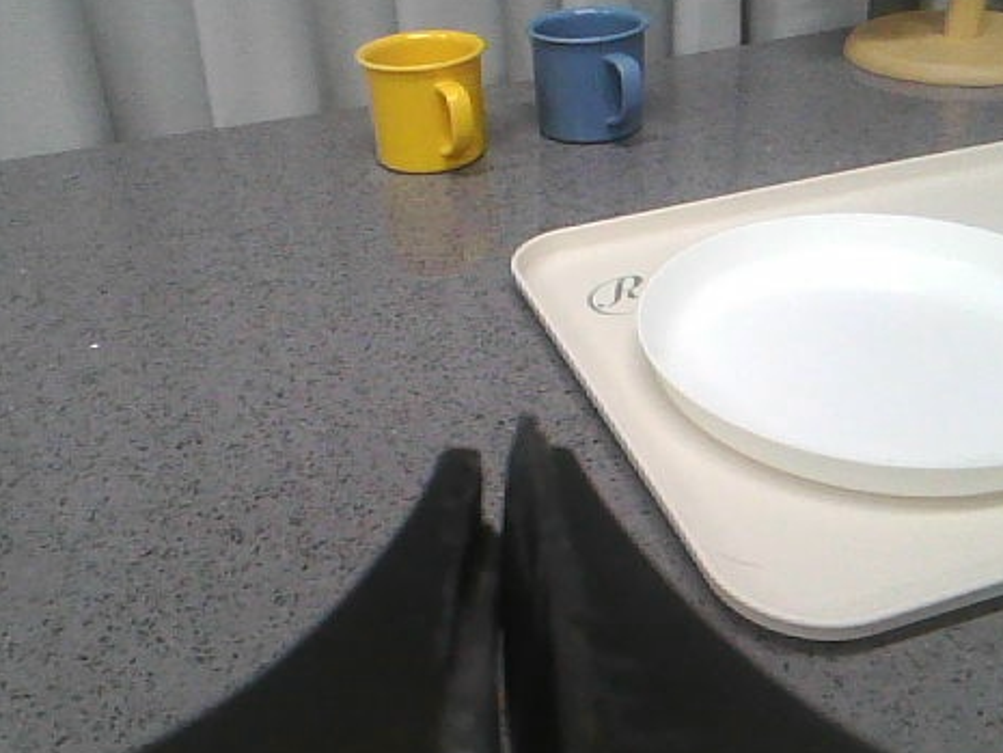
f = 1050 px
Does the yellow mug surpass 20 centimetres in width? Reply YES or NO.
NO
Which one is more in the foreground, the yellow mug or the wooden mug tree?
yellow mug
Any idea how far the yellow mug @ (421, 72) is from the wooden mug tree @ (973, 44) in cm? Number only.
39.8
